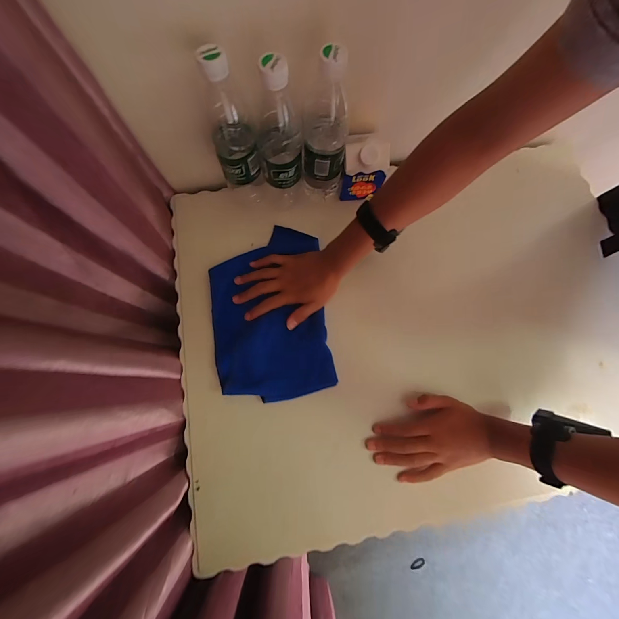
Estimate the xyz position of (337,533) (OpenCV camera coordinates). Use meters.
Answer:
(0.038, 0.309, 0.383)

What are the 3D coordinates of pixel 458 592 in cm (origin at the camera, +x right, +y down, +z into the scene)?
(46.1, 87.9, 86.2)

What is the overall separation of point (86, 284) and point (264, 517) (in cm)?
39.6

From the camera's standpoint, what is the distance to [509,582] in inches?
34.30

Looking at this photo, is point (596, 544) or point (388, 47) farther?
point (596, 544)

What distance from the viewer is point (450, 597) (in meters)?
0.86

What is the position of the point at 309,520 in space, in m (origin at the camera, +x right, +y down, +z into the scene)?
(0.000, 0.299, 0.394)

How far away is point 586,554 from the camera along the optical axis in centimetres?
89.0

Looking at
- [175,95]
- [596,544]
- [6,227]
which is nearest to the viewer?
[6,227]

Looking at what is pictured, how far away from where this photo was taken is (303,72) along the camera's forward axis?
0.36m

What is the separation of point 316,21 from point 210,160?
0.25 metres

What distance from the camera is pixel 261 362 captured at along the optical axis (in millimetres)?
424

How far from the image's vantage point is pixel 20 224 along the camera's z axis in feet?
0.85

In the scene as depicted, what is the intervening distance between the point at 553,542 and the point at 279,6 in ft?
4.92

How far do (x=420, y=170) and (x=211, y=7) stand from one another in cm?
27.7

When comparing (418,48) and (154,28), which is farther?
(418,48)

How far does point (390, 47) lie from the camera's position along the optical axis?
33.9cm

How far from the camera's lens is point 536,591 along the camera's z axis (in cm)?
86.3

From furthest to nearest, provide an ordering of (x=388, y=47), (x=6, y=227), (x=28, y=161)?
(x=388, y=47) > (x=6, y=227) > (x=28, y=161)

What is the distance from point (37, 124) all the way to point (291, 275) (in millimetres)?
307

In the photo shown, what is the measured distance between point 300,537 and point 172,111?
2.037 feet

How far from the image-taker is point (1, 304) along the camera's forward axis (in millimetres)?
263

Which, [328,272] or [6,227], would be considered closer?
[6,227]
